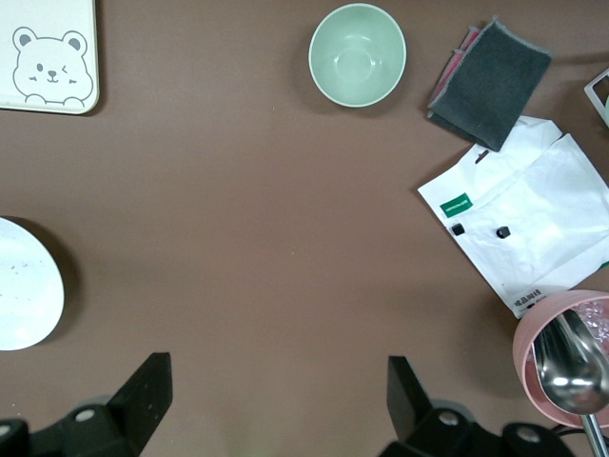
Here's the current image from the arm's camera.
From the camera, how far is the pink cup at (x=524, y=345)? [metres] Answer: approximately 0.510m
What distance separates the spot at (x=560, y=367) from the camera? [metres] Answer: approximately 0.520m
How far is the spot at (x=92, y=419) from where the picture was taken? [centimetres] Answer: approximately 10.3cm
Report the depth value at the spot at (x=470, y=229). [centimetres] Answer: approximately 54.7cm
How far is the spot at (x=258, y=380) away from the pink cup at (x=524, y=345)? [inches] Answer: approximately 16.3in
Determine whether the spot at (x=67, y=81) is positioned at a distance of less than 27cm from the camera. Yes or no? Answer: no
